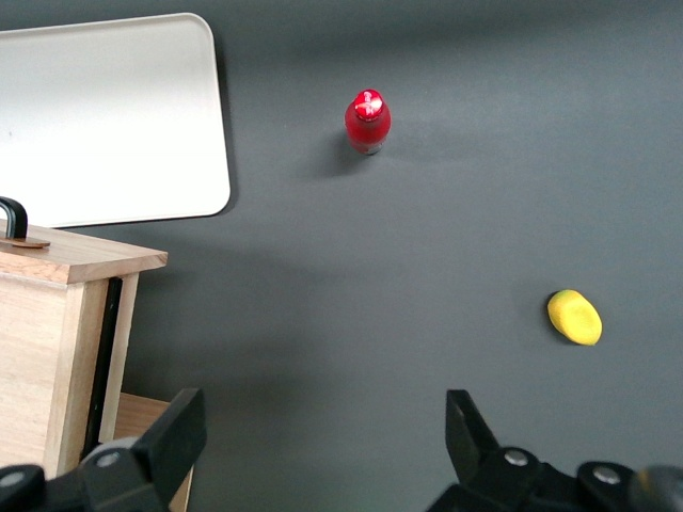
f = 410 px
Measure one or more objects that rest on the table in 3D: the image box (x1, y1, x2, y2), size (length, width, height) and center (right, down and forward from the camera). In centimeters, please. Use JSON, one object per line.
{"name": "red bottle", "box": [345, 90, 391, 155], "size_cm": [4.6, 4.2, 18.5], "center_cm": [2.8, -14.2, 47.8]}
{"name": "yellow lemon", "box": [547, 290, 602, 346], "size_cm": [8.2, 5.4, 3.2], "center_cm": [32.3, 8.5, 56.9]}

